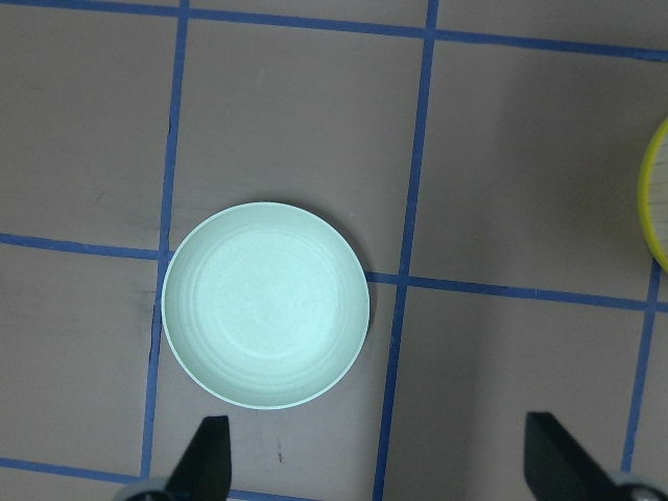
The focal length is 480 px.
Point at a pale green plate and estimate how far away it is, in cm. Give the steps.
Position in the image: (265, 291)
Endpoints: (162, 305), (368, 305)
Size in pixels = 368 - 162 = 206 px
Actual size ≈ 20.1 cm
Depth = focal length · actual size / size in pixels = 480 · 20.1 / 206 = 46.8 cm
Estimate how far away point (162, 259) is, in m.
0.492
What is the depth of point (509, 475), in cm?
49.0
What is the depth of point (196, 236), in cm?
46.6
